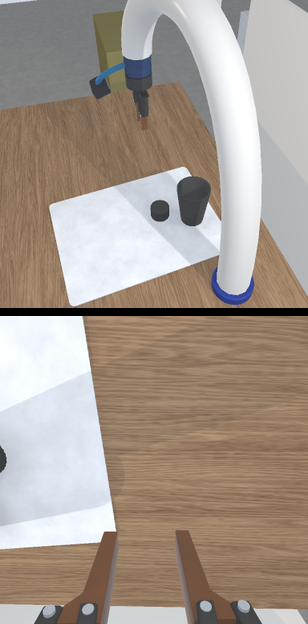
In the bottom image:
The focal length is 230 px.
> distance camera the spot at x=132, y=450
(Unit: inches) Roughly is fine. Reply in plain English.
From the viewpoint of this photo, the spot at x=132, y=450 is 11 inches away.
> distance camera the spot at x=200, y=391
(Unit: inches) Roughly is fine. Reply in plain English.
From the viewpoint of this photo, the spot at x=200, y=391 is 10 inches away.
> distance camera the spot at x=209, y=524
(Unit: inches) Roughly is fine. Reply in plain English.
From the viewpoint of this photo, the spot at x=209, y=524 is 13 inches away.
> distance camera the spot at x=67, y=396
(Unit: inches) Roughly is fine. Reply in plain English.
From the viewpoint of this photo, the spot at x=67, y=396 is 10 inches away.
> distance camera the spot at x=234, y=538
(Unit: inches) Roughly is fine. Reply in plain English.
From the viewpoint of this photo, the spot at x=234, y=538 is 13 inches away.
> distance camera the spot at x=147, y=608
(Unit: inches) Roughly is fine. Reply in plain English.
From the viewpoint of this photo, the spot at x=147, y=608 is 26 inches away.
